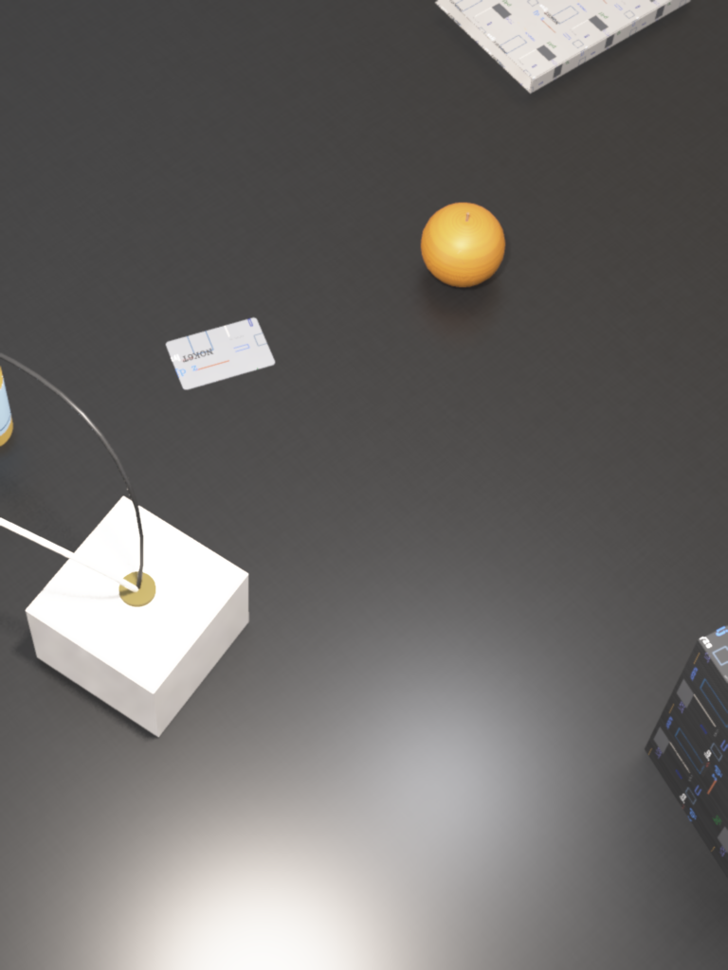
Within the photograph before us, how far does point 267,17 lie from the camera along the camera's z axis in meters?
1.837

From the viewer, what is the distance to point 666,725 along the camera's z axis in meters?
1.395

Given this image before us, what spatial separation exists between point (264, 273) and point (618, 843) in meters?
0.613

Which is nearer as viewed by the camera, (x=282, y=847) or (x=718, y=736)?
(x=718, y=736)

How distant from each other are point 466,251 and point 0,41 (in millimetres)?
538

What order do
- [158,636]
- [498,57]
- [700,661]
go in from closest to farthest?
[700,661], [158,636], [498,57]

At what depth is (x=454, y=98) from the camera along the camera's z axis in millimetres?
1796

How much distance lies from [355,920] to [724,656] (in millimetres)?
348

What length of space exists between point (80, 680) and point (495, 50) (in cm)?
78.3

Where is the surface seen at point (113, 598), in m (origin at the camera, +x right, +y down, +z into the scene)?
(-0.193, 0.087, 1.402)

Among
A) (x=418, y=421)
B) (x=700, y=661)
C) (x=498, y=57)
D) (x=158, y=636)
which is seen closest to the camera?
(x=700, y=661)

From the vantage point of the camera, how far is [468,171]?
174.9cm

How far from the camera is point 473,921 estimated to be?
1.381 metres

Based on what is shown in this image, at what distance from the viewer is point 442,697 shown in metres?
1.472

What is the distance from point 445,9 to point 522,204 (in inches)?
10.11

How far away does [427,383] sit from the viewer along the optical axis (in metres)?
1.625

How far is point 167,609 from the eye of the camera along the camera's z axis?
140.0 centimetres

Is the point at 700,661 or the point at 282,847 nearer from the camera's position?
the point at 700,661

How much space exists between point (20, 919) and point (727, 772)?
53.7cm

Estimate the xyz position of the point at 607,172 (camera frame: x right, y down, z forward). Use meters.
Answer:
(0.235, -0.302, 1.758)

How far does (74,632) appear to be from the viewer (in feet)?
4.547

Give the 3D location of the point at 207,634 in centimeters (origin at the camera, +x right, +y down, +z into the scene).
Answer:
(-12.1, 11.6, 140.9)

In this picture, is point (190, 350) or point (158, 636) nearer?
point (158, 636)
